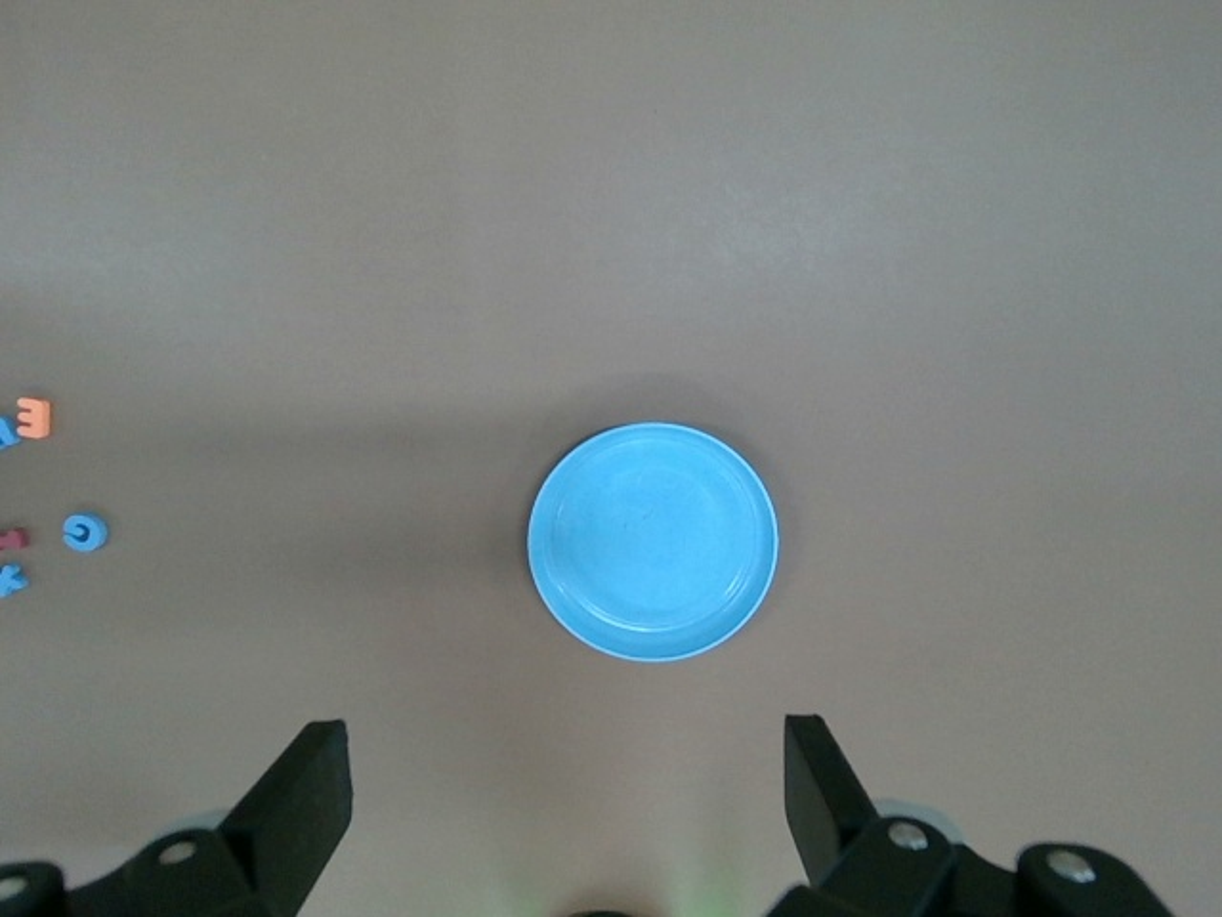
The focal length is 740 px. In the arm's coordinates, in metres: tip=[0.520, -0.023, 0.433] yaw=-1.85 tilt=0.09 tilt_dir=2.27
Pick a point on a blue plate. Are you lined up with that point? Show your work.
Blue plate: pixel (652, 543)
Going straight down, the gripper lands at: (622, 438)
Gap right in the picture ~ 0.022 m
Gap up in the picture ~ -0.088 m
Picture right, in the arm's axes = (cos(yaw), sin(yaw)) = (cos(-1.85), sin(-1.85)) = (-0.276, -0.961)
Picture up, in the arm's axes = (-sin(yaw), cos(yaw)) = (0.961, -0.276)
Move = gap right * picture right + gap up * picture up = 0.022 * (-0.276, -0.961) + (-0.088) * (0.961, -0.276) = (-0.091, 0.003) m
New position = tip + move = (0.520, -0.023) + (-0.091, 0.003) = (0.429, -0.020) m
Length of the move = sqrt((-0.091)**2 + 0.003**2) = 0.091 m
Lined up (within 0.02 m)? 0.091 >= 0.02, so no
